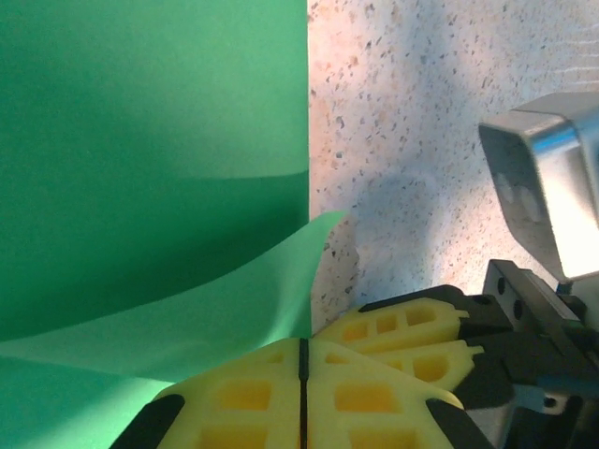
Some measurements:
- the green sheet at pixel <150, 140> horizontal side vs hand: Left.
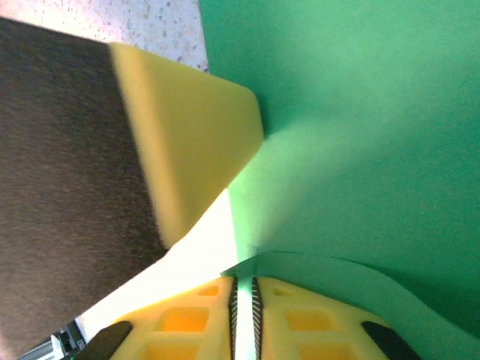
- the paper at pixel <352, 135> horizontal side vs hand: Right.
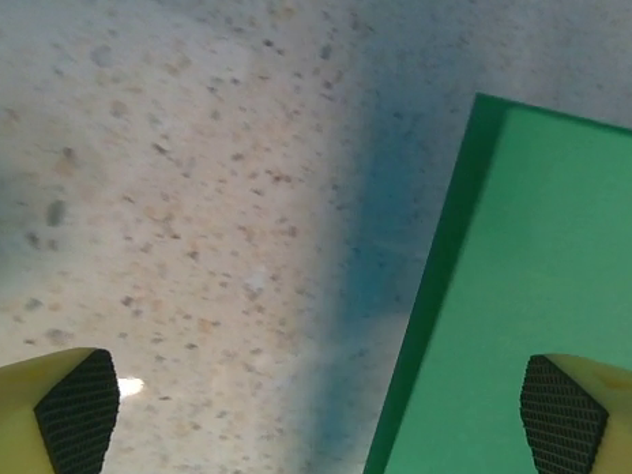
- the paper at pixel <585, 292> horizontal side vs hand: Right.
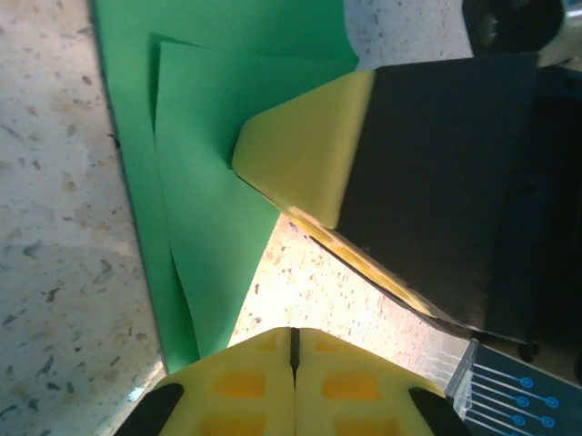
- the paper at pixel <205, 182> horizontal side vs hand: Left.
